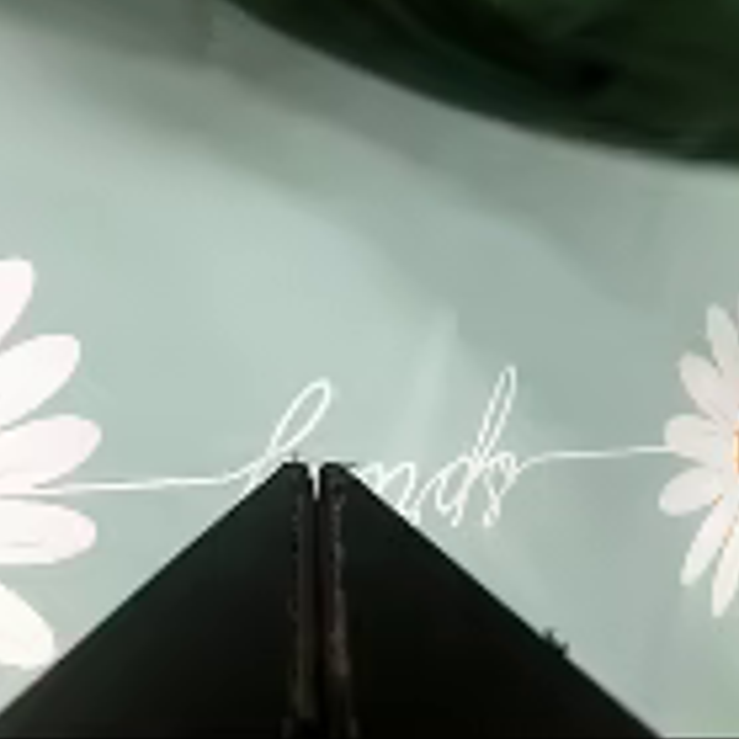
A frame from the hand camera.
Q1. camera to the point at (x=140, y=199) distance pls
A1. 27.1 cm

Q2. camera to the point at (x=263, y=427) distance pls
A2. 29.8 cm

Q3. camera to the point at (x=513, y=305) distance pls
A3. 34.7 cm

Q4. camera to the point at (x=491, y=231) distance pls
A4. 34.0 cm

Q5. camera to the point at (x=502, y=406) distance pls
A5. 34.9 cm

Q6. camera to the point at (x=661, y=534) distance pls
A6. 39.9 cm

